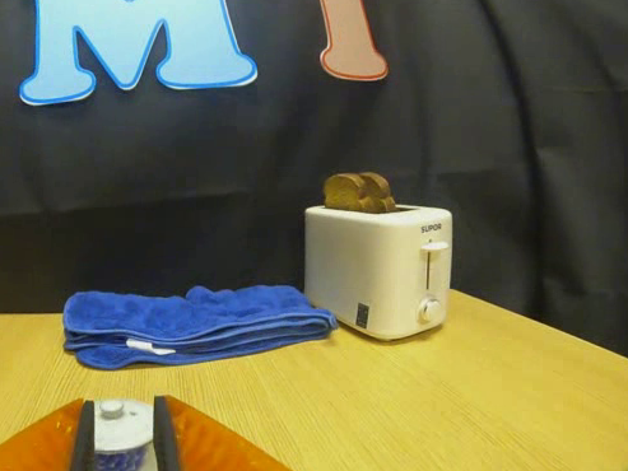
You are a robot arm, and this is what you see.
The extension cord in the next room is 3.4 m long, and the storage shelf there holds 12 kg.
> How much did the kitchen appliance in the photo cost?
Can't tell from the photo.
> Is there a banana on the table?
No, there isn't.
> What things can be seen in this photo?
A white toaster with bread slices, a folded blue towel, a wooden table, a black cloth backdrop, large cut-out letters, orange-and-black gripper fingers and a white-topped object between them.
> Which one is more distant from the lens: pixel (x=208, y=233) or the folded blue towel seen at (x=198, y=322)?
My answer is pixel (x=208, y=233).
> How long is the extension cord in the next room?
3.4 m
